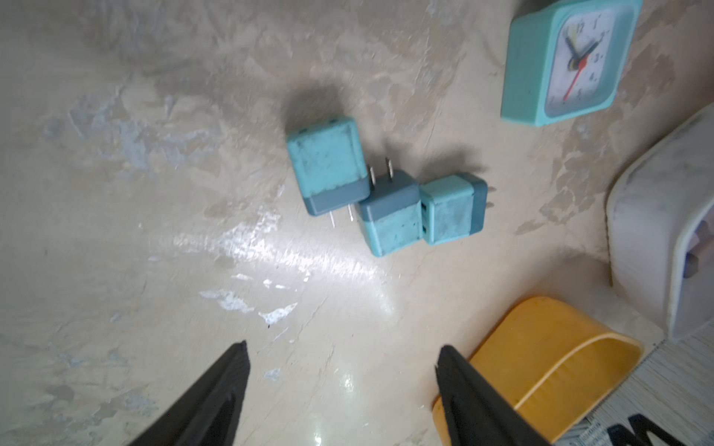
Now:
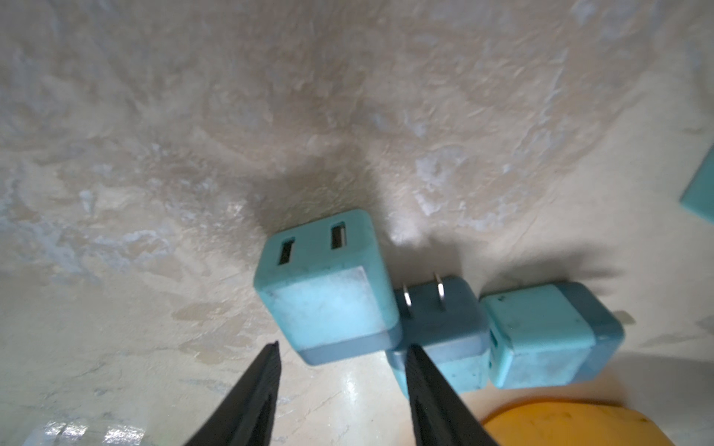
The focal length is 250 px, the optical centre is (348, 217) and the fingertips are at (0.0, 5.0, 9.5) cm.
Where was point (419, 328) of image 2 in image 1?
[378, 193]
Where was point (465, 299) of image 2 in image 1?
[403, 177]
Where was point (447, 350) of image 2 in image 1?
[394, 201]
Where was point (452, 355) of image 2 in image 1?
[400, 203]
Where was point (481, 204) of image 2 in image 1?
[404, 115]
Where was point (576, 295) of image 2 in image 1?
[465, 178]
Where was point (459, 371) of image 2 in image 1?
[406, 221]
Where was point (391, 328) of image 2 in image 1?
[364, 178]
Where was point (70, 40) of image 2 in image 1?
[190, 1]
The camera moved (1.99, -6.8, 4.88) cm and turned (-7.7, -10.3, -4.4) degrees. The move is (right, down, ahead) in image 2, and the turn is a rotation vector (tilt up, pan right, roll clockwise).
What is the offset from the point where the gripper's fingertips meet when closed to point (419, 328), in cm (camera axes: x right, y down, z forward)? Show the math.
Match in image 1: (378, 193)
Lens distortion: small
With the camera's turn undone = (378, 193) rotated by (7.7, 10.3, 4.4) degrees = (430, 161)
Shift in y = 161 − 328 = -167 px
Pixels from centre = 161 − 217 = -56 px
Depth = (focal length × move down − pixels from centre × move ahead) ÷ shift = (250 × (-6.8) − (-56) × 4.88) ÷ (-167) = (-1700 − (-273.28)) ÷ (-167) = -1426.72 ÷ (-167) = 8.5 cm
Right of the camera ≈ 2.4 cm
Down from the camera ≈ 3.6 cm
From the fingertips = (right, down, depth) − fingertips = (2.4, 3.6, 8.5) − (0.0, 5.0, 9.5) = (2.4, -1.4, -1.0) cm
Would closing now pinch that exact spot? maybe
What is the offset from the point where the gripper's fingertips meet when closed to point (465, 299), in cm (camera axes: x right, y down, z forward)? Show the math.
Match in image 1: (403, 177)
Lens distortion: small
With the camera's turn undone = (403, 177) rotated by (7.7, 10.3, 4.4) degrees = (460, 145)
Shift in y = 145 − 299 = -154 px
Pixels from centre = 145 − 217 = -72 px
Depth = (focal length × move down − pixels from centre × move ahead) ÷ shift = (250 × (-6.8) − (-72) × 4.88) ÷ (-154) = (-1700 − (-351.36)) ÷ (-154) = -1348.64 ÷ (-154) = 8.8 cm
Right of the camera ≈ 4.1 cm
Down from the camera ≈ 2.7 cm
From the fingertips = (right, down, depth) − fingertips = (4.1, 2.7, 8.8) − (0.0, 5.0, 9.5) = (4.1, -2.3, -0.7) cm
Would closing now pinch that exact spot? no
